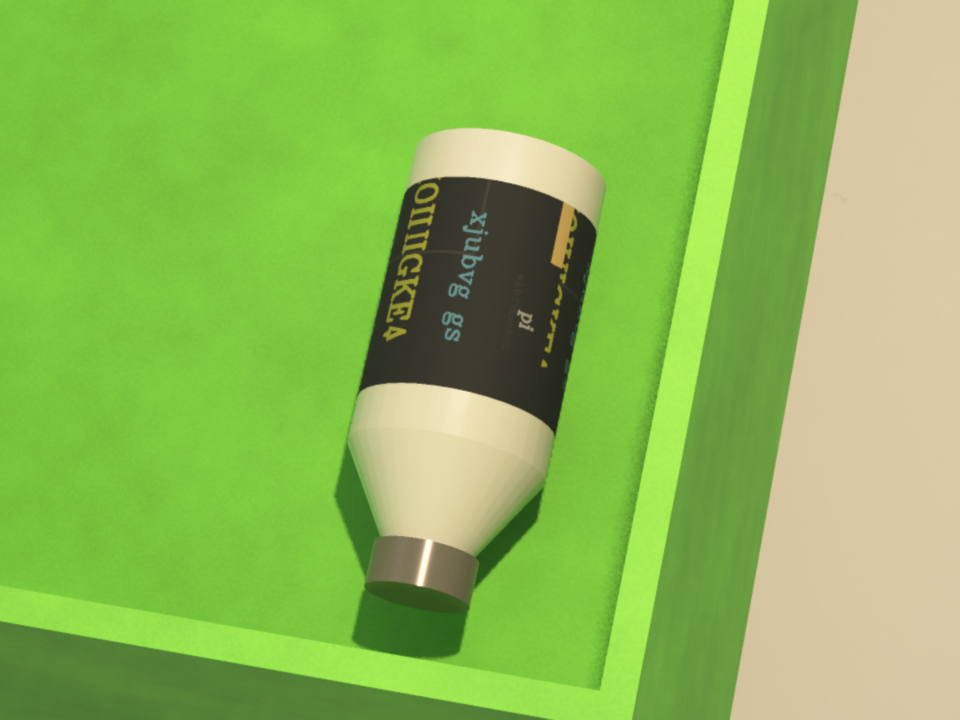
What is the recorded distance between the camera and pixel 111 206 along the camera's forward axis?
2.673ft

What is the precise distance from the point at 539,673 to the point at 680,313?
0.23 meters

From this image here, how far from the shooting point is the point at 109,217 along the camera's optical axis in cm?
81.3

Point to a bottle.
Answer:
(470, 354)

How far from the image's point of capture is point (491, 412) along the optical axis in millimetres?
718

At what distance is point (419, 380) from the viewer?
28.35 inches

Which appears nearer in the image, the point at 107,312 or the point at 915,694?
the point at 915,694

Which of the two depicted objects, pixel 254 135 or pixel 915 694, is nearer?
pixel 915 694

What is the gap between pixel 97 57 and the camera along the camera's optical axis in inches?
32.80

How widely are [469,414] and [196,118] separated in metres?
0.16

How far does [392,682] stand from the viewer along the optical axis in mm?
527

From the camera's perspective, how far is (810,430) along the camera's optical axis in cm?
76.2

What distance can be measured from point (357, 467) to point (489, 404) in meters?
0.04

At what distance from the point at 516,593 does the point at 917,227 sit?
161mm

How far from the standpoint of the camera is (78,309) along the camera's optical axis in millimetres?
804

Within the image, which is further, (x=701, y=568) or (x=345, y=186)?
(x=345, y=186)

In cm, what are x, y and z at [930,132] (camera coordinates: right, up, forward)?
(13.5, 6.8, 78.8)

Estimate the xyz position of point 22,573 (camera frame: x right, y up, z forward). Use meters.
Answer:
(-0.135, -0.063, 0.778)
